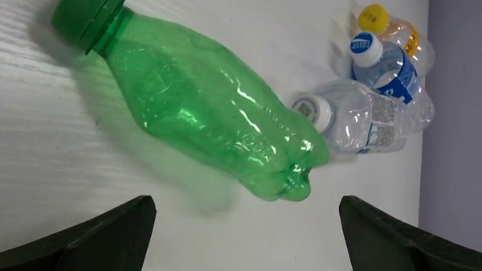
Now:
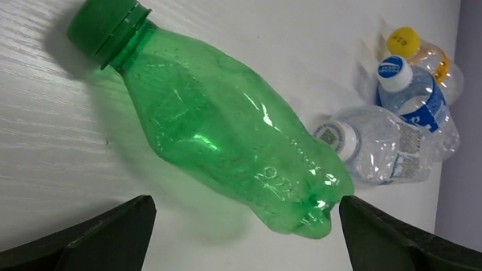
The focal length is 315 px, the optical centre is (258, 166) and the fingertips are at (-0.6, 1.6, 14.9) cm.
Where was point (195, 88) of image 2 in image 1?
[173, 68]
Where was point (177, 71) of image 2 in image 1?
[156, 55]
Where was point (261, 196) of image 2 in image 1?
[243, 164]
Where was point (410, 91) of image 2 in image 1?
[382, 65]
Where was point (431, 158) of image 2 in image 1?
[407, 128]
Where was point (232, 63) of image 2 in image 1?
[205, 41]
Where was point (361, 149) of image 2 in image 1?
[336, 121]
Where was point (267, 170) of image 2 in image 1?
[246, 137]
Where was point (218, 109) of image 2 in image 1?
[197, 85]
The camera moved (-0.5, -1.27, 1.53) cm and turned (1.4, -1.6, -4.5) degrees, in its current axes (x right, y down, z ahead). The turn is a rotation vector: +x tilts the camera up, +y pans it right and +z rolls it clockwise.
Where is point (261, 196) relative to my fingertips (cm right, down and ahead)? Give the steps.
Match in image 1: (243, 164)
Lens distortion: small
With the camera's turn undone = (243, 164) rotated by (-1.4, 1.6, 4.5) degrees = (252, 171)
Parallax in y = 171 − 196 = -25 px
Pixels from centre = 171 − 166 = 5 px
Depth = (focal length × move down − pixels from centre × move ahead) ÷ parallax = (315 × (-1.27) − 5 × 1.53) ÷ (-25) = (-400.05 − 7.65) ÷ (-25) = -407.7 ÷ (-25) = 16.3 cm
Right of the camera = (x − centre x) × depth ÷ focal length = (261 − 258) × 16.3 ÷ 315 = 0.2 cm
Down from the camera = (y − centre y) × depth ÷ focal length = (196 − 166) × 16.3 ÷ 315 = 1.6 cm
Offset = (right, down, depth) − fingertips = (0.2, 1.6, 16.3) − (-0.6, 1.6, 14.9) = (0.8, 0.0, 1.4) cm
Would the fingertips close on that exact spot? maybe
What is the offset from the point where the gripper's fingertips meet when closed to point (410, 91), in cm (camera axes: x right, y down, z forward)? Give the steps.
Match in image 1: (382, 65)
Lens distortion: small
With the camera's turn undone = (382, 65) rotated by (-1.4, 1.6, 4.5) degrees = (399, 83)
Parallax in x = 399 − 410 = -11 px
Pixels from centre = 399 − 258 = 141 px
Depth = (focal length × move right − pixels from centre × move ahead) ÷ parallax = (315 × (-0.5) − 141 × 1.53) ÷ (-11) = (-157.5 − 215.73) ÷ (-11) = -373.23 ÷ (-11) = 33.9 cm
Right of the camera = (x − centre x) × depth ÷ focal length = (410 − 258) × 33.9 ÷ 315 = 16.4 cm
Down from the camera = (y − centre y) × depth ÷ focal length = (91 − 166) × 33.9 ÷ 315 = -8.1 cm
Offset = (right, down, depth) − fingertips = (16.4, -8.1, 33.9) − (-0.6, 1.6, 14.9) = (17.0, -9.7, 19.0) cm
Would the fingertips close on that exact spot? no
